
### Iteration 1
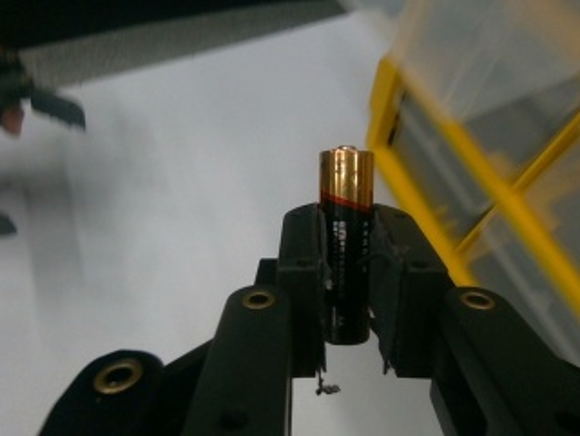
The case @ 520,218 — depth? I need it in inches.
9.0 inches
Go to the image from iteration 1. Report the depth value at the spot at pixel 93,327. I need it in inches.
12.5 inches

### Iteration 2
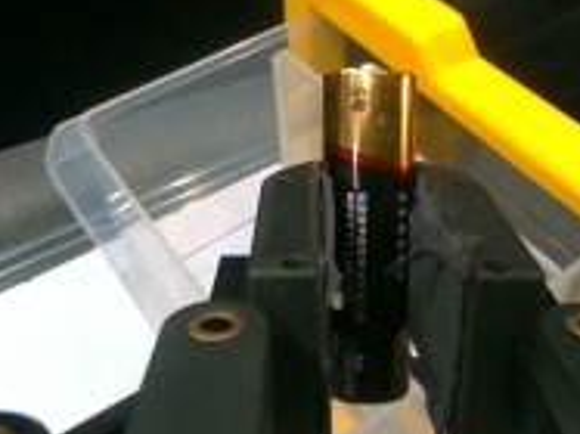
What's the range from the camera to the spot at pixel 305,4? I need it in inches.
8.5 inches
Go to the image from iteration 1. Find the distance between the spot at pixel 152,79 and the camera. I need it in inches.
17.6 inches
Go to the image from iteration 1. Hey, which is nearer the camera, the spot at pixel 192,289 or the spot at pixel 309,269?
the spot at pixel 309,269
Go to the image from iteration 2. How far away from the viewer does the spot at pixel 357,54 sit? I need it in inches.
8.8 inches
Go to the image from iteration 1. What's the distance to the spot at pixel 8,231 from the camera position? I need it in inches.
9.9 inches
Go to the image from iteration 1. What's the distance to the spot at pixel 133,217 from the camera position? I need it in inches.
14.4 inches
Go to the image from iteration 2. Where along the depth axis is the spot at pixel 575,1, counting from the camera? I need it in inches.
7.6 inches
